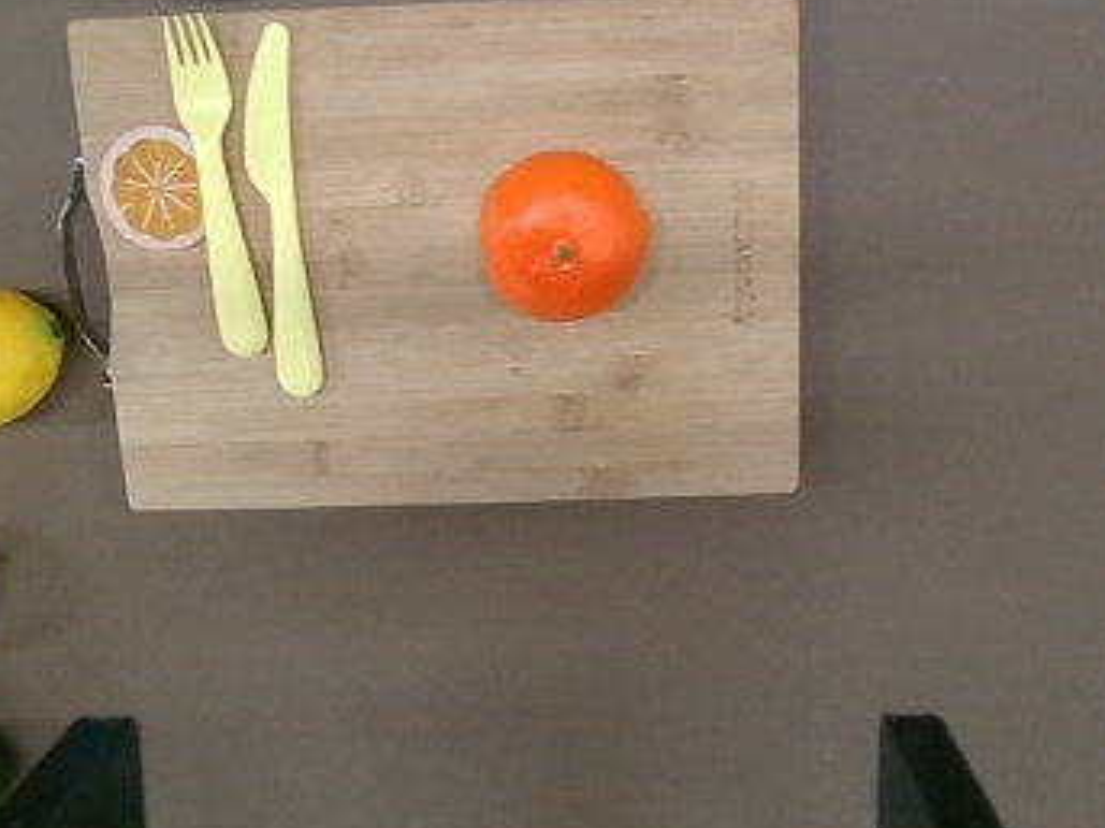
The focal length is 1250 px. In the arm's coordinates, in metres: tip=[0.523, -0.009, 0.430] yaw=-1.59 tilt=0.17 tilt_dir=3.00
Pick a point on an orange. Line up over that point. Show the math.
Orange: pixel (565, 223)
Going straight down, the gripper lands at: (585, 193)
Gap right in the picture ≈ -0.009 m
Gap up in the picture ≈ -0.012 m
Picture right, in the arm's axes = (cos(yaw), sin(yaw)) = (cos(-1.59), sin(-1.59)) = (-0.019, -1.000)
Picture up, in the arm's axes = (-sin(yaw), cos(yaw)) = (1.000, -0.019)
Move = gap right × picture right + gap up × picture up = -0.009 × (-0.019, -1.000) + (-0.012) × (1.000, -0.019) = (-0.012, 0.009) m
New position = tip + move = (0.523, -0.009) + (-0.012, 0.009) = (0.511, 0.000) m
Length of the move = √((-0.012)² + 0.009²) = 0.015 m
Lined up to begin with (within 0.02 m)? 0.015 < 0.02, so yes
